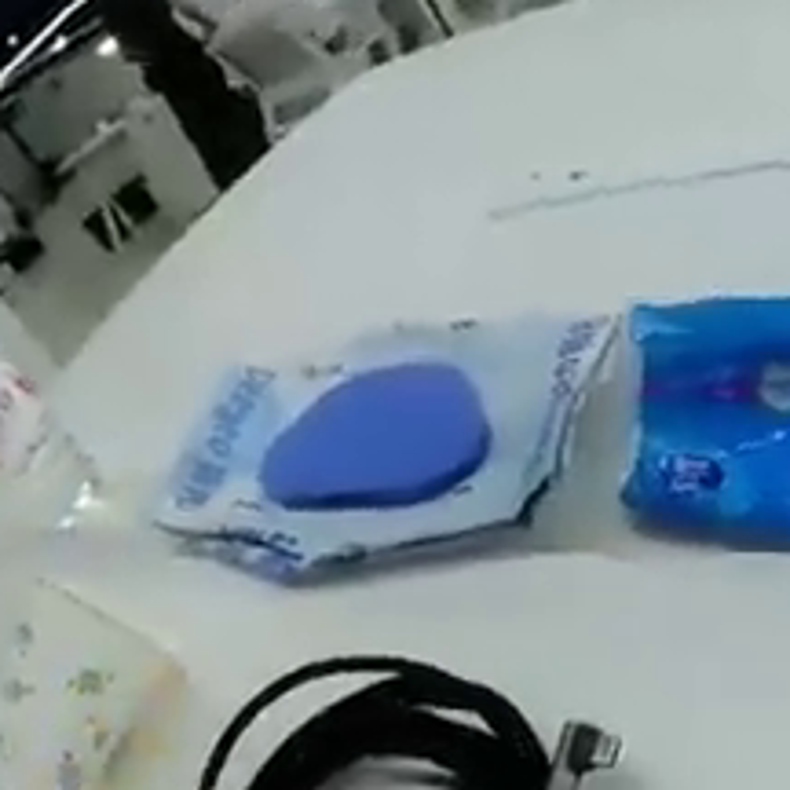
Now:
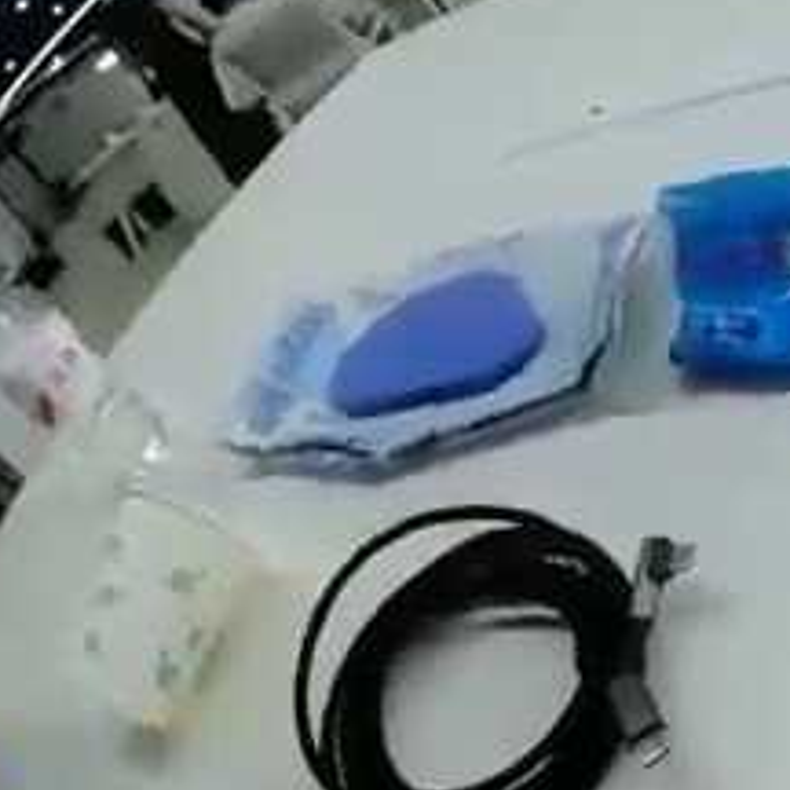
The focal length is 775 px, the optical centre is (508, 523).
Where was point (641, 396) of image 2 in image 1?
[588, 534]
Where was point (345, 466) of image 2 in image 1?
[269, 565]
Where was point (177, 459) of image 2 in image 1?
[109, 512]
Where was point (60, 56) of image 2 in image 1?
[61, 37]
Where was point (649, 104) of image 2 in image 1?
[634, 174]
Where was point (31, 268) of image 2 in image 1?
[11, 248]
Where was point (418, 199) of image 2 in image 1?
[382, 252]
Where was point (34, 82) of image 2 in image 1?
[33, 61]
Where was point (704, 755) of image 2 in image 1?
out of view
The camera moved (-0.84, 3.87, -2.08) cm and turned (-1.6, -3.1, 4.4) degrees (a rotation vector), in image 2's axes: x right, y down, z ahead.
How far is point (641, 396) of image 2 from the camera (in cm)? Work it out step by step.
Same point in image 1: (588, 534)
Lens distortion: small
Without the rotation = (588, 534) rotated by (1.6, 3.1, -4.4) degrees = (630, 505)
Disparity in y = 505 − 396 = 109 px
Pixels from centre = 505 − 523 = -18 px
Depth = (focal length × move down − pixels from centre × move ahead) / disparity = (775 × 3.87 − (-18) × (-2.08)) / 109 = (2999.25 − 37.44) / 109 = 2961.81 / 109 = 27.2 cm
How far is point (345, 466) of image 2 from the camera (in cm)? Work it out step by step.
Same point in image 1: (269, 565)
Lens distortion: small
Without the rotation = (269, 565) rotated by (1.6, 3.1, -4.4) degrees = (317, 559)
Disparity in y = 559 − 466 = 93 px
Pixels from centre = 559 − 523 = 36 px
Depth = (focal length × move down − pixels from centre × move ahead) / disparity = (775 × 3.87 − 36 × (-2.08)) / 93 = (2999.25 − (-74.88)) / 93 = 3074.13 / 93 = 33.1 cm
